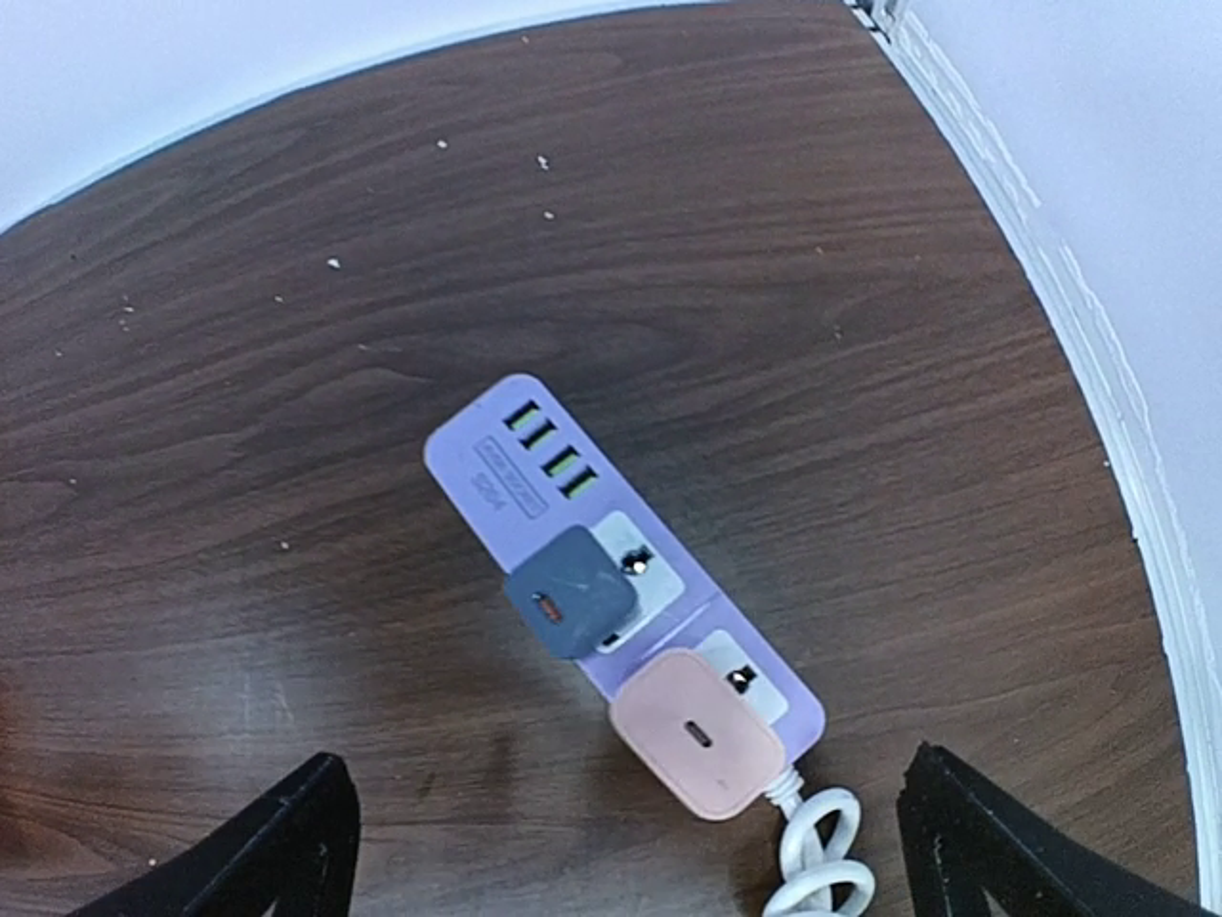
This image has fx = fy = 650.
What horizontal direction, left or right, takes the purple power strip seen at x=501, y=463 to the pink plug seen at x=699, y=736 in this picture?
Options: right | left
right
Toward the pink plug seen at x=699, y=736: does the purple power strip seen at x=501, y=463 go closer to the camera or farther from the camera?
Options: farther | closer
closer
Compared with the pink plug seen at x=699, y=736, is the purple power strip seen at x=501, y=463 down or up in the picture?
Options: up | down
up
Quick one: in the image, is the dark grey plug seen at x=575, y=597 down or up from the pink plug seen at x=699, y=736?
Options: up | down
up
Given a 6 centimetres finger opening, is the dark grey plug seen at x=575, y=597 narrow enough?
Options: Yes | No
Yes
